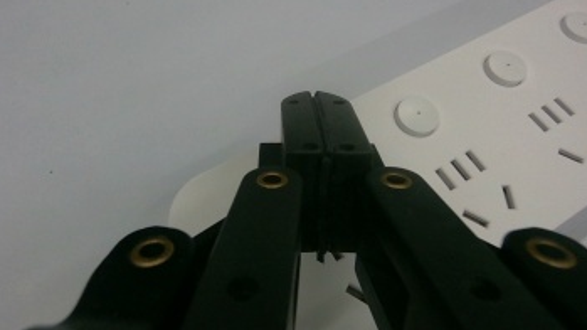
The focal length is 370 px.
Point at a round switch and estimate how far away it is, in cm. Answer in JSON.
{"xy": [414, 111], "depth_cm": 12.6}
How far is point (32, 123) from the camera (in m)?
0.155
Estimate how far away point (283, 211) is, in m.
0.068
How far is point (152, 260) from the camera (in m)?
0.060
